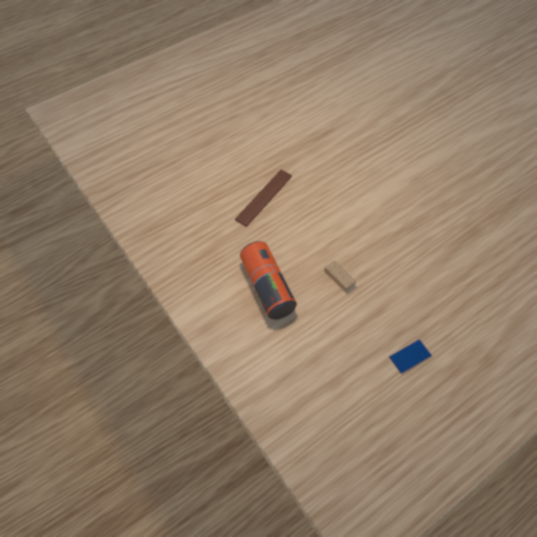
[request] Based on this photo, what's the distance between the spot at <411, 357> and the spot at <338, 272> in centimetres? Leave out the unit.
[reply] 18.7
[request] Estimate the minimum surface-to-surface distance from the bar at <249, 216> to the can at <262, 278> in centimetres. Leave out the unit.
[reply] 6.6
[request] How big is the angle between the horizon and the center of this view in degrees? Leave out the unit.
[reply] 59
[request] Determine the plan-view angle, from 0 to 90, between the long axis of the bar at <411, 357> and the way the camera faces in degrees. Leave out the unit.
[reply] 60
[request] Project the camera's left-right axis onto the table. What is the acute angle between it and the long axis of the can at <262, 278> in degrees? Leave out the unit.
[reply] 67
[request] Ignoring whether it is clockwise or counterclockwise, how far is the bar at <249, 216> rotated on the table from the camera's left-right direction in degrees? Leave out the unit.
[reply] 54
